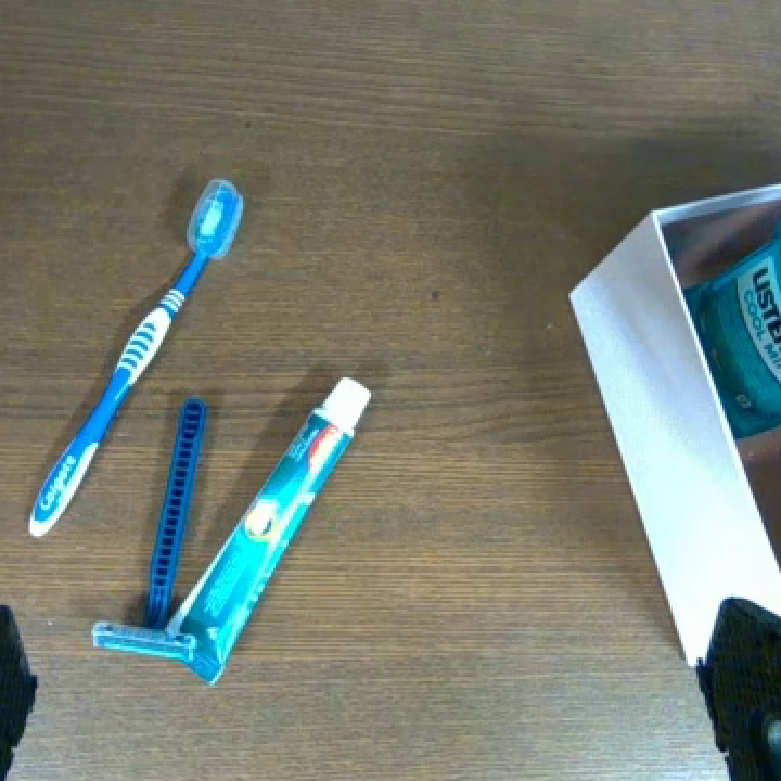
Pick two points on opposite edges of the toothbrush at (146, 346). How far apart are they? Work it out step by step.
Physical size ≈ 18.3 cm
Edge pixels: (44, 533), (234, 187)
Size in pixels = √((234 − 44)² + (533 − 187)²) = 395 px
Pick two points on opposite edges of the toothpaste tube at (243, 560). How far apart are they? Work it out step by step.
Physical size ≈ 14.2 cm
Edge pixels: (187, 662), (345, 378)
Size in pixels = √((345 − 187)² + (662 − 378)²) = 325 px
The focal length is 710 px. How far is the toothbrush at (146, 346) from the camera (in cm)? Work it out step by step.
Distance from the camera = focal length × physical size ÷ size in pixels = 710 × 18.3 ÷ 395 = 32.9 cm
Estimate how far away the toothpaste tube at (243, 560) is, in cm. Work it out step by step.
Distance from the camera = focal length × physical size ÷ size in pixels = 710 × 14.2 ÷ 325 = 31.0 cm
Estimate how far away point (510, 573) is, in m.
0.331
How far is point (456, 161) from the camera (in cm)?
38.0
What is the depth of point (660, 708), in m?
0.323
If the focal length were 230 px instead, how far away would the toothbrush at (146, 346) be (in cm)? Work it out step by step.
Distance from the camera = focal length × physical size ÷ size in pixels = 230 × 18.3 ÷ 395 = 10.7 cm
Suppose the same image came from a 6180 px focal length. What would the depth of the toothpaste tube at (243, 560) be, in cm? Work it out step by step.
Distance from the camera = focal length × physical size ÷ size in pixels = 6180 × 14.2 ÷ 325 = 270.0 cm
